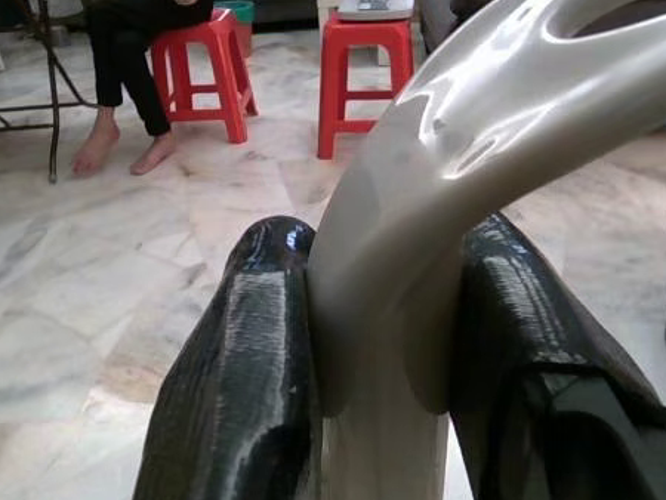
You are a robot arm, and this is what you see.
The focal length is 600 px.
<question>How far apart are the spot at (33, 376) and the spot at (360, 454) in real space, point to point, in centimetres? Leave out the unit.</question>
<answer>126</answer>
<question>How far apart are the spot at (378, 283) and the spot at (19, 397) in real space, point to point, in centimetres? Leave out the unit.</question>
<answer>126</answer>
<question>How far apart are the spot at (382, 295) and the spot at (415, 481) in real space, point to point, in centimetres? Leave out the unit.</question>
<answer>5</answer>
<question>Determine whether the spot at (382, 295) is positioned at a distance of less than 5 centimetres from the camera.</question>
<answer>nope</answer>
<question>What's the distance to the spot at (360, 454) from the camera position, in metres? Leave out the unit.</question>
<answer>0.09</answer>
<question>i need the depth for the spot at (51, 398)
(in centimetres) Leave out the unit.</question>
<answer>112</answer>
